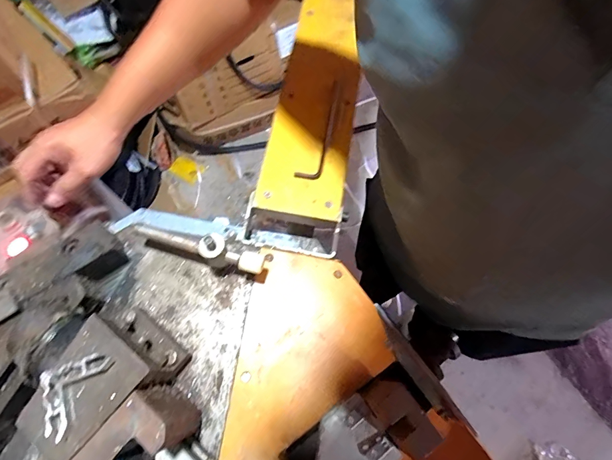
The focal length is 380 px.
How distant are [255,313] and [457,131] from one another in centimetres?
33.1

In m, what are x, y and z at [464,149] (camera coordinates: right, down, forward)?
(0.098, -0.049, 0.232)

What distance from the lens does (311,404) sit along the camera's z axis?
1.411ft

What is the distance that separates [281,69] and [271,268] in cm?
117.5

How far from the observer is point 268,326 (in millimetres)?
464

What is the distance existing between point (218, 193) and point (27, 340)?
123.4 centimetres

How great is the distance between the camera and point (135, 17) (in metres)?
1.419

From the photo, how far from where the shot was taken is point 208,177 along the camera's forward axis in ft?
5.294

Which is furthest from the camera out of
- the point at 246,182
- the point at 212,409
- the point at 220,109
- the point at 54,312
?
the point at 246,182

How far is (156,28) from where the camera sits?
42.3 centimetres

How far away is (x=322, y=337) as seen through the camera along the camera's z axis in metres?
0.460

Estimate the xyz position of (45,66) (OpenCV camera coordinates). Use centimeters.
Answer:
(-86.8, -54.3, 125.1)

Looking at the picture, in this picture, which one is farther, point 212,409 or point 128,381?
point 212,409

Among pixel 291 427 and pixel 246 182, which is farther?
pixel 246 182

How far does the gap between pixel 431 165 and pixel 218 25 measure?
31.9 centimetres

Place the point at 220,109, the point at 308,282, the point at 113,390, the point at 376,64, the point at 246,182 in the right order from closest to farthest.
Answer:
the point at 376,64 < the point at 113,390 < the point at 308,282 < the point at 220,109 < the point at 246,182

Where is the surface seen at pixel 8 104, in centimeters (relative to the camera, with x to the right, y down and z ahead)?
(-82.9, -35.1, 104.7)

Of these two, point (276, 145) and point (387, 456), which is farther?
point (276, 145)

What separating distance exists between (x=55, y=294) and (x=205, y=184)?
1.207 m

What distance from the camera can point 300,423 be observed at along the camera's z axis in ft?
1.386

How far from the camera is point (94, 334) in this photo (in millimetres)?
363

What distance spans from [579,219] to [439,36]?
122mm

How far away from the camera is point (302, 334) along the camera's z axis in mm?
460
